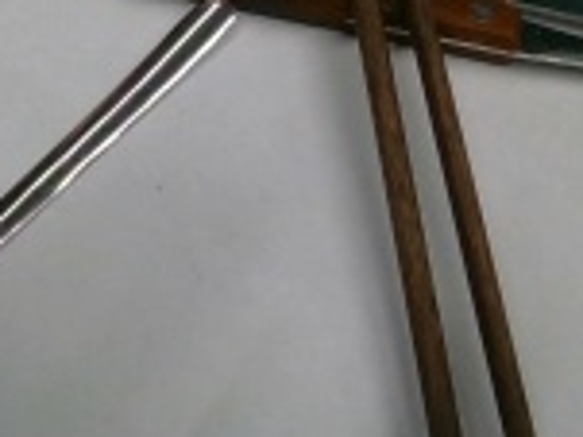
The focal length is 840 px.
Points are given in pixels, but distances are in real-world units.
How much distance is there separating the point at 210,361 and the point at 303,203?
3.9cm

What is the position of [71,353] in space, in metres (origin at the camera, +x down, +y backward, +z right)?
(0.023, -0.147, -0.038)

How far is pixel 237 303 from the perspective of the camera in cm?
15.5

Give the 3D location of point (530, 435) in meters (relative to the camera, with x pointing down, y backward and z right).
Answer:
(0.036, -0.145, 0.040)

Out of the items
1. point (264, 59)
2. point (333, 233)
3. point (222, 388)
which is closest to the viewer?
point (222, 388)

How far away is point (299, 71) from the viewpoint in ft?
0.622

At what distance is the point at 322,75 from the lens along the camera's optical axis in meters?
0.190

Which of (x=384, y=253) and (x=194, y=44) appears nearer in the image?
(x=384, y=253)

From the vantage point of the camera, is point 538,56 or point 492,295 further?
point 538,56

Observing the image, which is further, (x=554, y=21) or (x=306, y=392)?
(x=554, y=21)

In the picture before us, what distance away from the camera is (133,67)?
0.608ft

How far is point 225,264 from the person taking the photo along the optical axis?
16.0 centimetres

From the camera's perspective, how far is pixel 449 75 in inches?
7.64

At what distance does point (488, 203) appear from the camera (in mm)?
175

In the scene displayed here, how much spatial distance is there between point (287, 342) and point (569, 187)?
2.81 inches

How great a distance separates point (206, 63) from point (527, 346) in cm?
9.1

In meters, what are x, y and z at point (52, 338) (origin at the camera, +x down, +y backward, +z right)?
(0.021, -0.148, -0.042)

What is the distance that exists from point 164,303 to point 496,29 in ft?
0.327

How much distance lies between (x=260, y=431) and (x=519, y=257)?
6.2 cm

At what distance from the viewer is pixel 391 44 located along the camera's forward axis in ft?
0.650

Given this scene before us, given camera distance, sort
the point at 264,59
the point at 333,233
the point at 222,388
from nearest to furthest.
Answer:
the point at 222,388 → the point at 333,233 → the point at 264,59

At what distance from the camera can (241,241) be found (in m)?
0.163
